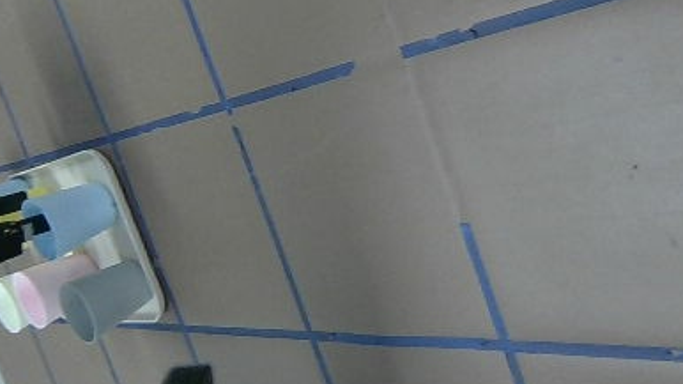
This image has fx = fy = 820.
Input: The cup seen at (103, 298) — how wide is it in reality? No need to be exact.
Output: Around 2 inches.
